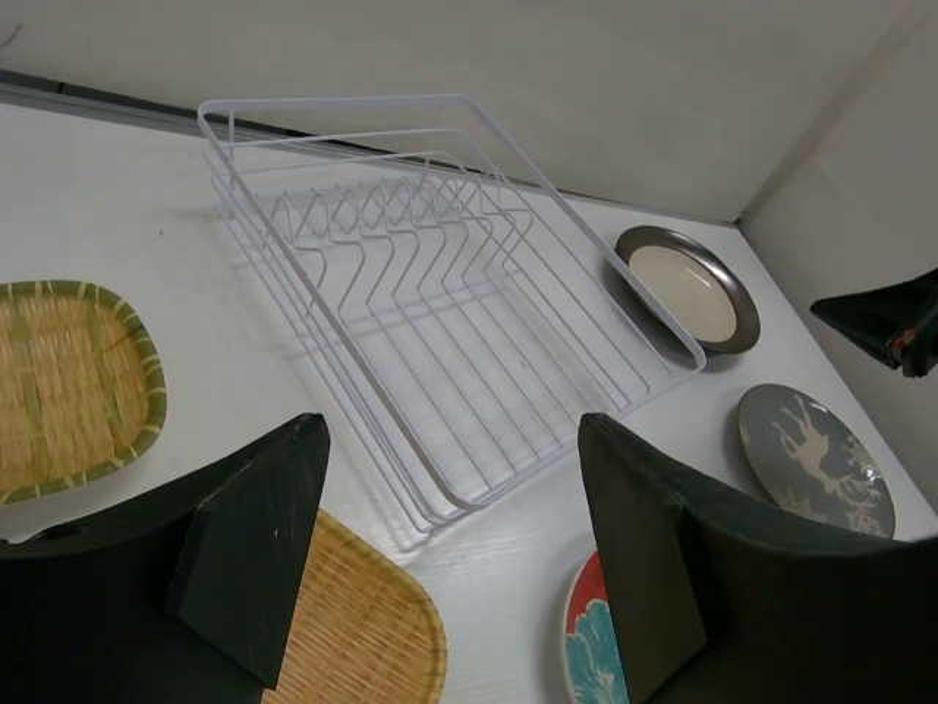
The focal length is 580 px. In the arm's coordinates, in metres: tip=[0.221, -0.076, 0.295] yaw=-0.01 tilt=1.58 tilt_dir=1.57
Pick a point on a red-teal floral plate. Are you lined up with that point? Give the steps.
Red-teal floral plate: pixel (591, 651)
Spot straight below the gripper: (297, 664)
Offset right in the picture ≈ 0.204 m
Offset up in the picture ≈ 0.020 m
Picture right, in the arm's axes = (cos(yaw), sin(yaw)) = (cos(-0.01), sin(-0.01)) = (1.000, -0.010)
Picture up, in the arm's axes = (-sin(yaw), cos(yaw)) = (0.010, 1.000)
Move = offset right × picture right + offset up × picture up = 0.204 × (1.000, -0.010) + 0.020 × (0.010, 1.000) = (0.204, 0.018) m
Goal = tip + move = (0.221, -0.076) + (0.204, 0.018) = (0.425, -0.058) m
Distance to move = √(0.204² + 0.018²) = 0.205 m
Lined up (within 0.02 m)? 0.205 ≥ 0.02, so no
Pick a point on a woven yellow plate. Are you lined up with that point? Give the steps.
Woven yellow plate: pixel (82, 387)
Spot straight below the gripper: (297, 664)
Offset right in the picture ≈ -0.181 m
Offset up in the picture ≈ 0.158 m
Picture right, in the arm's axes = (cos(yaw), sin(yaw)) = (cos(-0.01), sin(-0.01)) = (1.000, -0.010)
Picture up, in the arm's axes = (-sin(yaw), cos(yaw)) = (0.010, 1.000)
Move = offset right × picture right + offset up × picture up = -0.181 × (1.000, -0.010) + 0.158 × (0.010, 1.000) = (-0.179, 0.160) m
Goal = tip + move = (0.221, -0.076) + (-0.179, 0.160) = (0.042, 0.084) m
Distance to move = √((-0.179)² + 0.160²) = 0.240 m
Lined up (within 0.02 m)? 0.240 ≥ 0.02, so no
